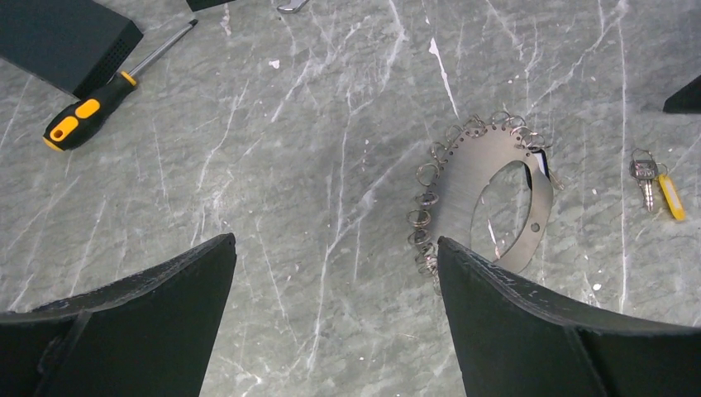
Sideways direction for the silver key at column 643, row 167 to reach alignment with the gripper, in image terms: left.
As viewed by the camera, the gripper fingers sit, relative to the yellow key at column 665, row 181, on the left.
